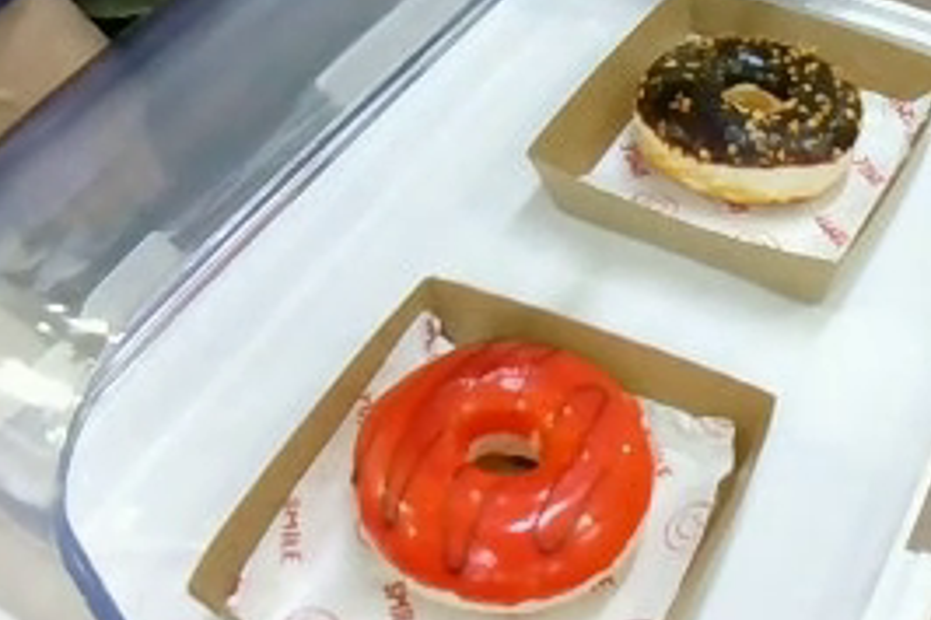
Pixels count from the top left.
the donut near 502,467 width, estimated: 91 mm
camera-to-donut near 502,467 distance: 384 mm
